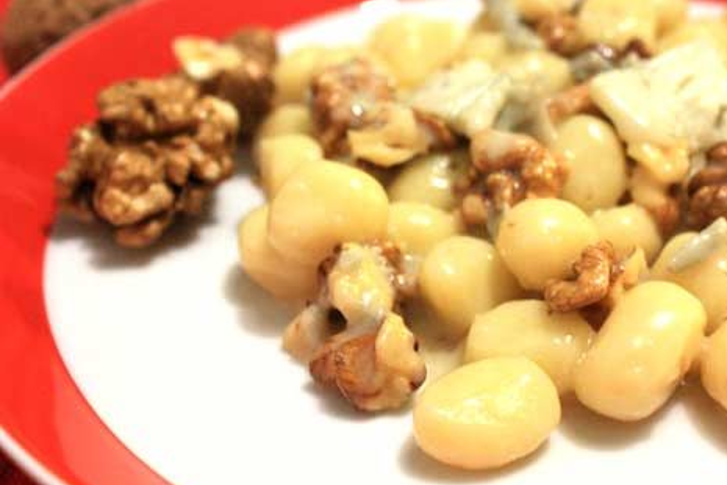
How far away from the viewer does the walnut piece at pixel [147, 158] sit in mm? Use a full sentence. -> The walnut piece at pixel [147, 158] appears at a camera distance of 295mm.
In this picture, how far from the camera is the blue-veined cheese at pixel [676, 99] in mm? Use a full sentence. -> Seen from the camera, the blue-veined cheese at pixel [676, 99] lies at a depth of 292mm.
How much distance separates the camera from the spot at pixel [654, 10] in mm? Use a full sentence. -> The depth at the spot at pixel [654, 10] is 330mm.
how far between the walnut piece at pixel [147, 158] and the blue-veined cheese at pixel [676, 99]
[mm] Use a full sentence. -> Measured in 3D, the distance from the walnut piece at pixel [147, 158] to the blue-veined cheese at pixel [676, 99] is 99mm.
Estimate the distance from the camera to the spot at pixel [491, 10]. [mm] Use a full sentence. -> Along the camera's viewing axis, the spot at pixel [491, 10] is 331mm out.
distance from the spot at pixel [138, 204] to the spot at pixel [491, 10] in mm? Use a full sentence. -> The spot at pixel [491, 10] lies at a distance from the spot at pixel [138, 204] of about 87mm.
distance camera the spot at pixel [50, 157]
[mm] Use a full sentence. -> Measured from the camera, the spot at pixel [50, 157] is 310mm away.
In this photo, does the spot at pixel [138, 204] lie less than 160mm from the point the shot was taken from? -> No
